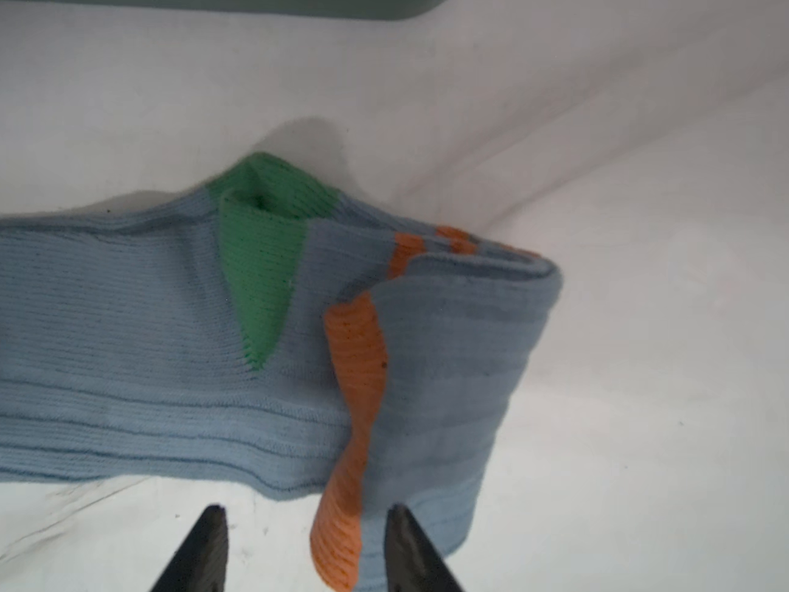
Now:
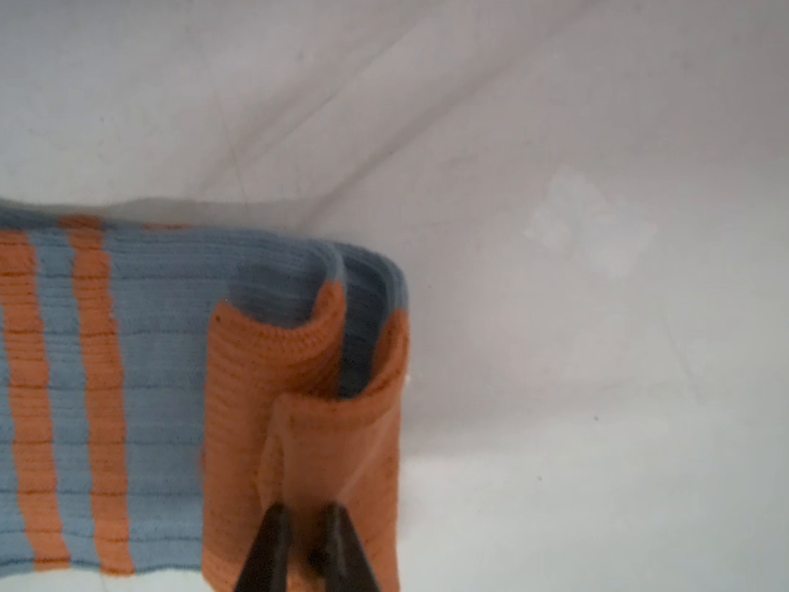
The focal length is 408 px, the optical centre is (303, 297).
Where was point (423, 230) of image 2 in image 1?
[569, 248]
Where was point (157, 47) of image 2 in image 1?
[402, 84]
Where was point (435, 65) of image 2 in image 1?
[604, 125]
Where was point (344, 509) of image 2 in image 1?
moved
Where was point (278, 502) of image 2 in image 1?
moved
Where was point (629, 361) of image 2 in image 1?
[715, 378]
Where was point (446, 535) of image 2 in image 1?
[538, 502]
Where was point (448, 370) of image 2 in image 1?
[567, 363]
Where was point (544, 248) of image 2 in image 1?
[662, 276]
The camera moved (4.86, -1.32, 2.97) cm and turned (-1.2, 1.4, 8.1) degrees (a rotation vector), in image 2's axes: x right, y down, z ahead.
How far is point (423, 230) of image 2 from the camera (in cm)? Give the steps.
Same point in image 1: (569, 248)
Lens distortion: small
Corrected for the turn = (569, 248) rotated by (1.2, -1.4, -8.1) degrees = (546, 204)
Disparity in x = 546 - 423 = 123 px
Pixels from centre = 546 - 303 = 243 px
Depth = (focal length × move right - pixels from centre × move ahead) / disparity = (408 × 4.86 - 243 × 2.97) / 123 = (1982.88 - 721.71) / 123 = 1261.17 / 123 = 10.3 cm
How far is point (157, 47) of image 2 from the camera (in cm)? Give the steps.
Same point in image 1: (402, 84)
Lens distortion: small, but non-square pixels can throw off triangulation
Depth by eye ≈ 8.8 cm
